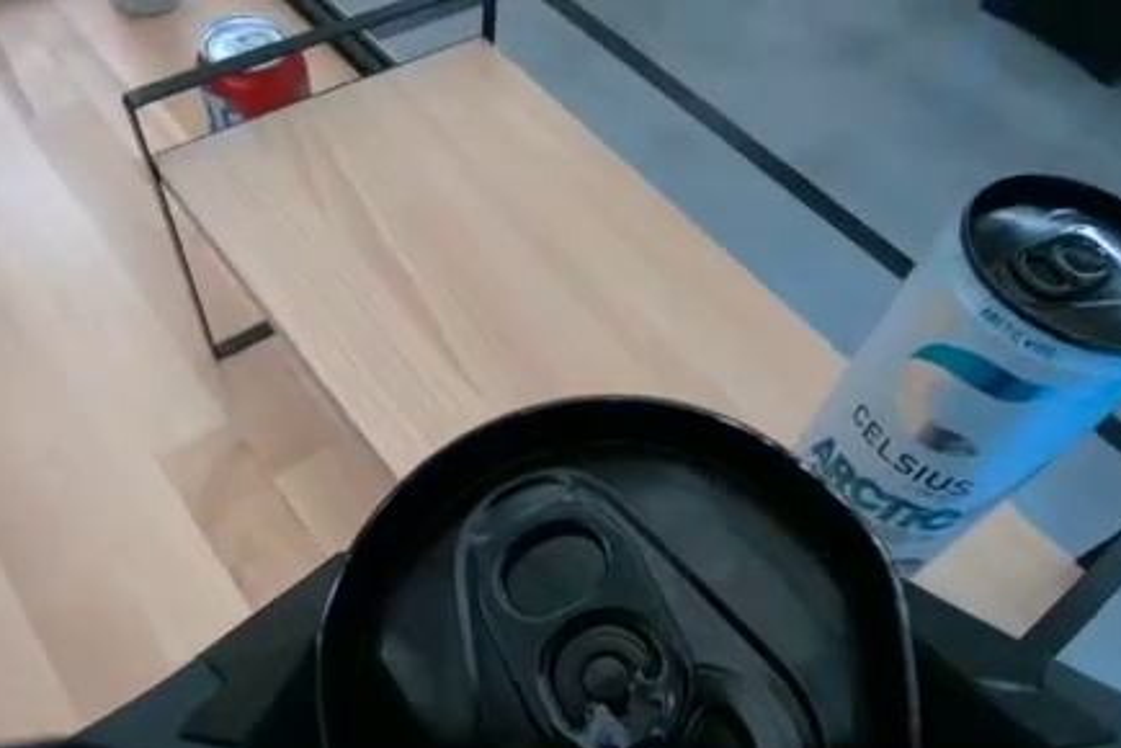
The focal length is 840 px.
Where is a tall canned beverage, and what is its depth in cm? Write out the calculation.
Position in the image: (1044, 313)
Endpoints: (920, 266), (1069, 441)
Span in pixels = sqrt((1069 - 920)**2 + (441 - 266)**2) = 230 px
Real span ~ 5.2 cm
Depth = focal length * real span / span in pixels = 840 * 5.2 / 230 = 19.0 cm
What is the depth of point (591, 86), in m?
2.039
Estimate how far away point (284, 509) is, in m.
0.466
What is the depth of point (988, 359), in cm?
18.3
